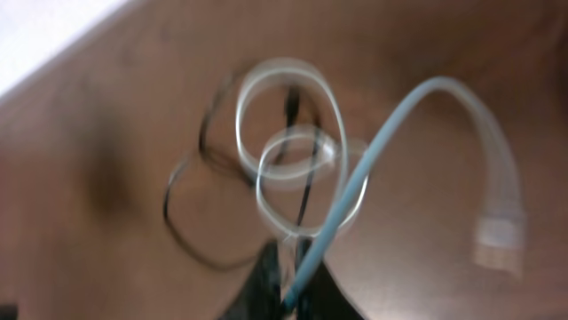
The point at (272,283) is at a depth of 73 mm.
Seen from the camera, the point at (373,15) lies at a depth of 288 mm.
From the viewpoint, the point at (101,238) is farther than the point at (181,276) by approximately 72 mm.
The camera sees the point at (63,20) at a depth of 508 mm.
